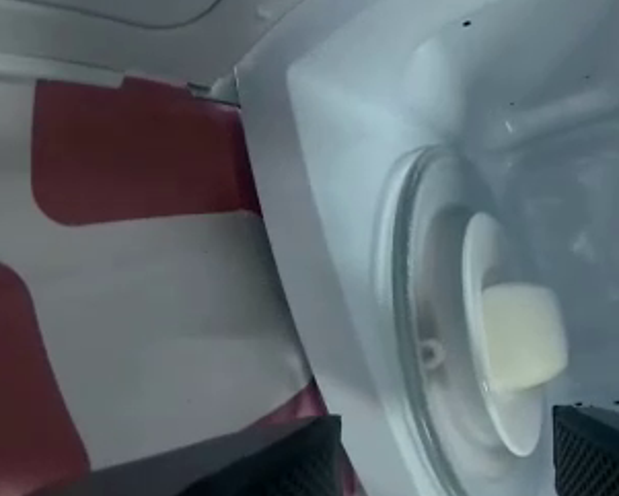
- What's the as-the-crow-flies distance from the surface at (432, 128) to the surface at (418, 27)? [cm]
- 10cm
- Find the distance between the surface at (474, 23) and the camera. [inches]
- 4in
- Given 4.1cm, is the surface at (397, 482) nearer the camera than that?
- no
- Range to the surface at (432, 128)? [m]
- 0.18m
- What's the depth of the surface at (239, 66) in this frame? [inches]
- 4in
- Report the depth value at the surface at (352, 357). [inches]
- 4in
